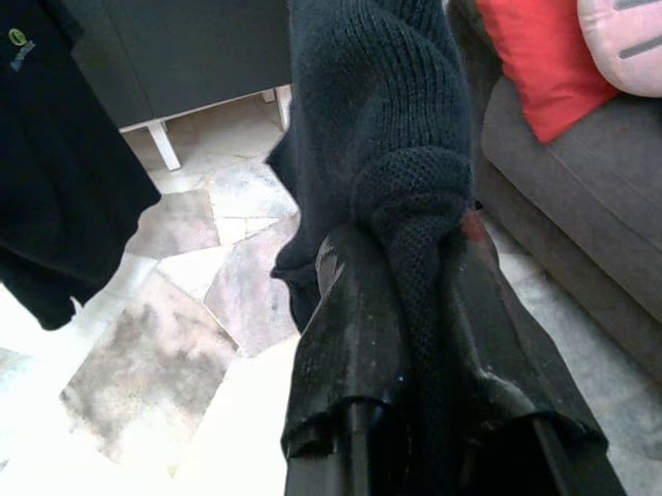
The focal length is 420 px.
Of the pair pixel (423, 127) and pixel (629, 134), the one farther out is pixel (629, 134).
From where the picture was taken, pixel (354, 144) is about 0.084 m away.
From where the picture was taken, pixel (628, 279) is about 0.627 m away.
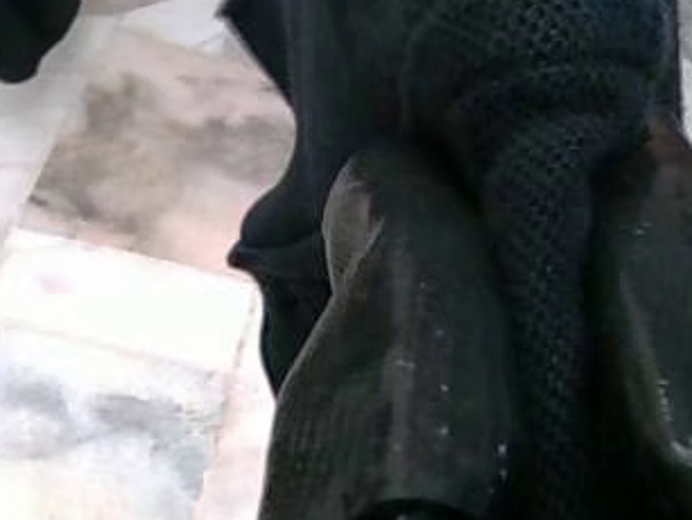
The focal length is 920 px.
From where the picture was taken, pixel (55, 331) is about 0.992 m away.
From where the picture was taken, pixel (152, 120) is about 1.185 m away.
